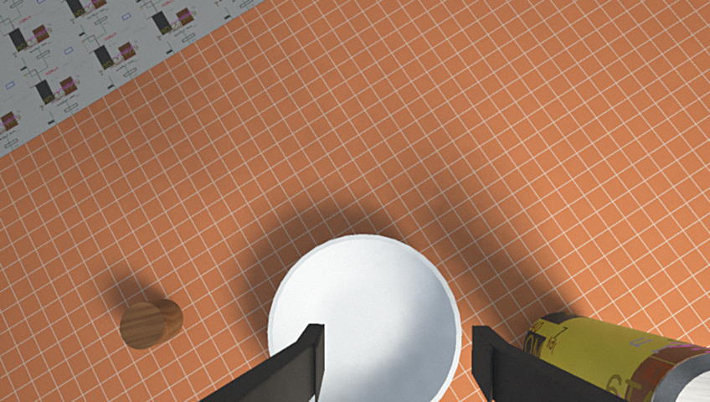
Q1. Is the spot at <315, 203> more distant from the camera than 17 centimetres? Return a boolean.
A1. true

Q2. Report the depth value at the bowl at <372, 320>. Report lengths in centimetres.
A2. 27.6 centimetres

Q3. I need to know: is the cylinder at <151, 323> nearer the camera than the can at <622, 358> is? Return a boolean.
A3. false

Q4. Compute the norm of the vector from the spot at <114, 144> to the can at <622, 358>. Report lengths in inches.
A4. 13.4 inches

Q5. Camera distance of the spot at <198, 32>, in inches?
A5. 49.9 inches

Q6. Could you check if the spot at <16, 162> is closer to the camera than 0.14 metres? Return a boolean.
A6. false

